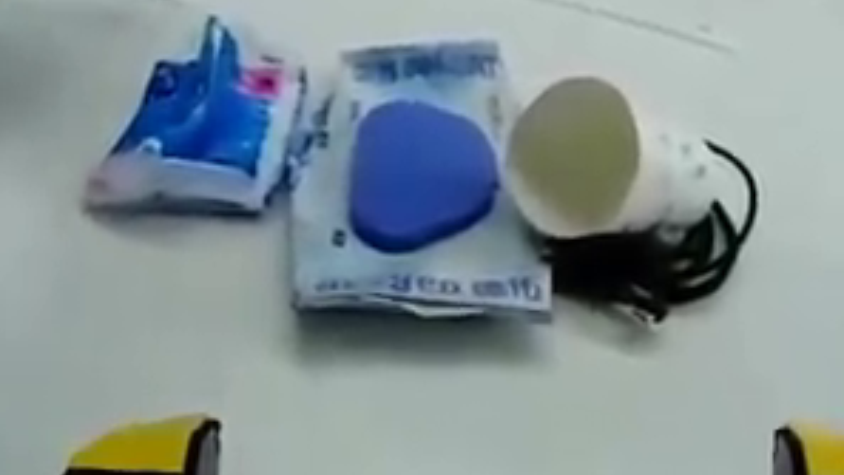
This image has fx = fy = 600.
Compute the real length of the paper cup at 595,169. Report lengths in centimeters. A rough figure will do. I'd guess 9 cm.
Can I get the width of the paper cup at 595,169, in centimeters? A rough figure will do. I'd say 6 cm.
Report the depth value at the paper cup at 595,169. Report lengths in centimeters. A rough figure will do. Approximately 24 cm.
